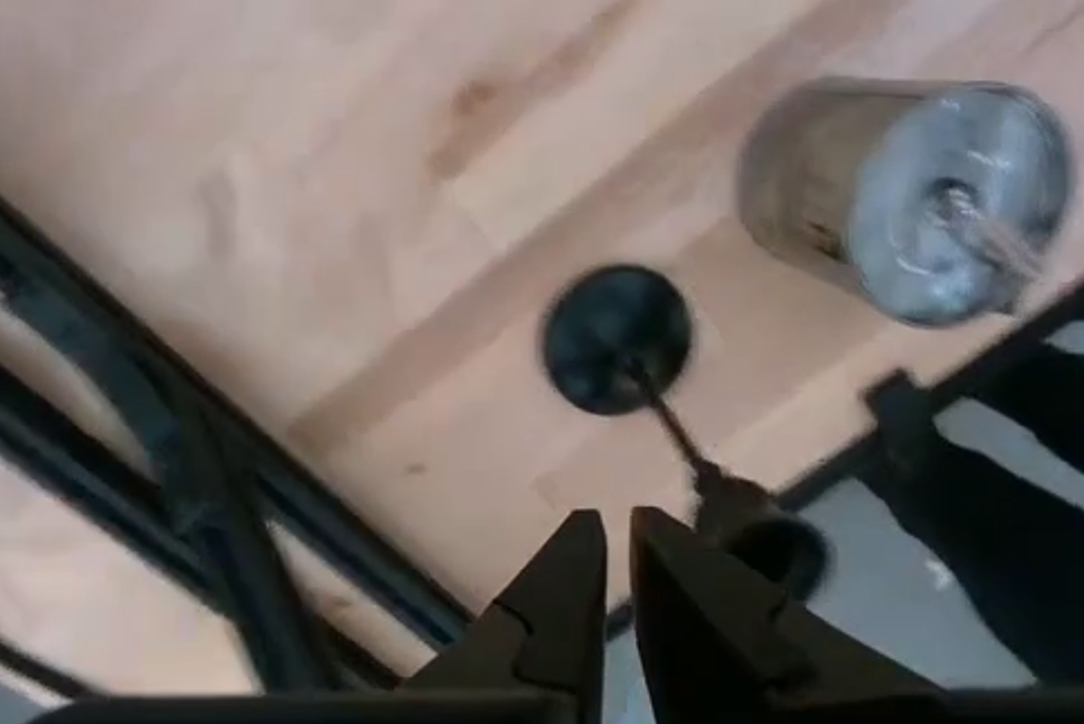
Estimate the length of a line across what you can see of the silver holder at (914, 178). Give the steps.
Real span ~ 11.5 cm
Edges: (735, 196), (1064, 207)
Span in pixels = sqrt((1064 - 735)**2 + (207 - 196)**2) = 329 px
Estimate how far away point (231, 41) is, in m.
0.252
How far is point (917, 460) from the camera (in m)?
0.368
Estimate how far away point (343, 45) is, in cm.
25.7
